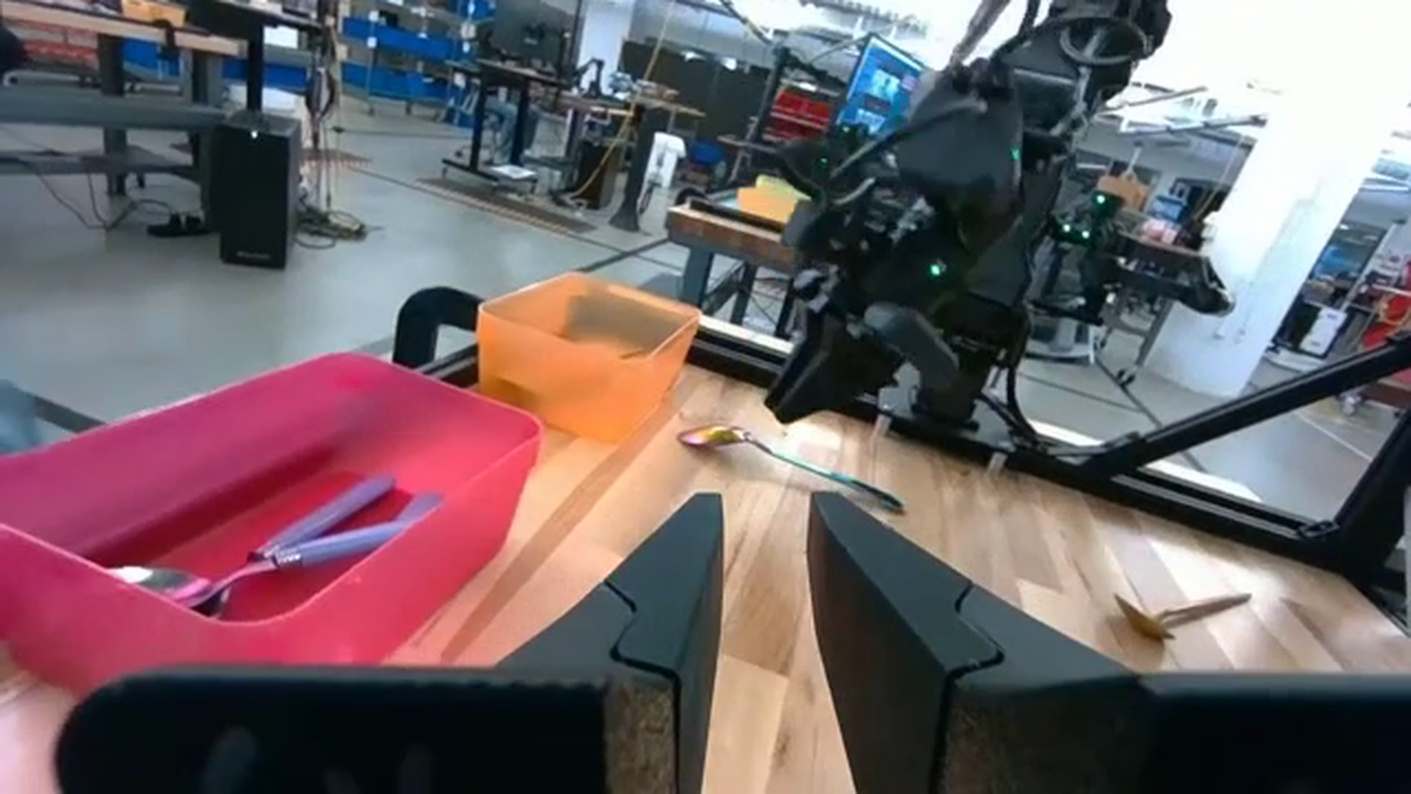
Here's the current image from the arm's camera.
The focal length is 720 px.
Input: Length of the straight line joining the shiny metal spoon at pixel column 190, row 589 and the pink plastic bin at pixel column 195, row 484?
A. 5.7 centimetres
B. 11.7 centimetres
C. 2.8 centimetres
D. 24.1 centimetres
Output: A
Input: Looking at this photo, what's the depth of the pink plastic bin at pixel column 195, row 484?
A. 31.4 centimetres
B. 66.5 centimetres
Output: A
